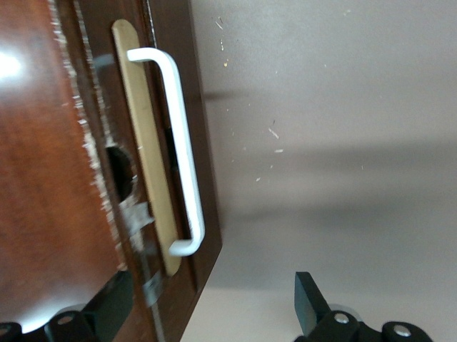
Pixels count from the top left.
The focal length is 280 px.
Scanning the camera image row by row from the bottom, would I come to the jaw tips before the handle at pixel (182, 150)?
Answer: Yes.
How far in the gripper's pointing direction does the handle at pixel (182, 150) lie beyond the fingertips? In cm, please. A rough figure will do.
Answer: 4 cm along the approach axis.
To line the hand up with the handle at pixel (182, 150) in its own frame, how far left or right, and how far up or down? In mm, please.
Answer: It's 25 mm to the left and 76 mm up in the gripper's frame.
